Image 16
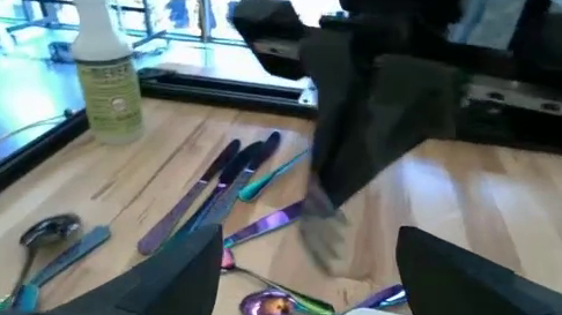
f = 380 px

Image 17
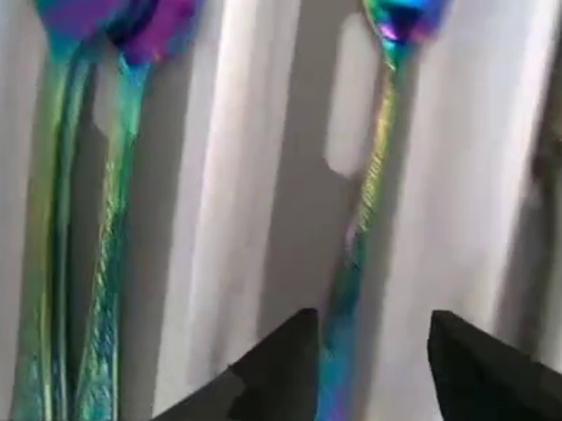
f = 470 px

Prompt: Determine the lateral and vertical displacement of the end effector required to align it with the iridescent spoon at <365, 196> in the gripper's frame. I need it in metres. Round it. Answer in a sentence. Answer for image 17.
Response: For the TCP to aim directly at the iridescent spoon at <365, 196>, the required in-plane correction is 0.00m left and 0.03m up.

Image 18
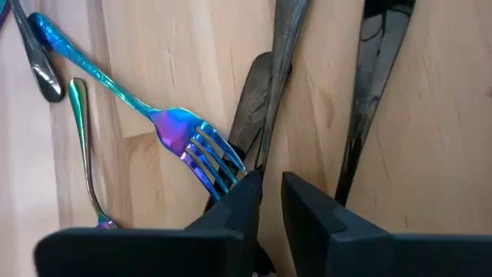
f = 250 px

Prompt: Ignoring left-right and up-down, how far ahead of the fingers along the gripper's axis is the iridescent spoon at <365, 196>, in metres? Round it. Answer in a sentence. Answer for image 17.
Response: The along-axis distance from the fingertips to the iridescent spoon at <365, 196> works out to 0.02m.

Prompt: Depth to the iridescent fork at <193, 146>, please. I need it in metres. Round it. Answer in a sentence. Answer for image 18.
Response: Measured from the camera, the iridescent fork at <193, 146> is 0.12m away.

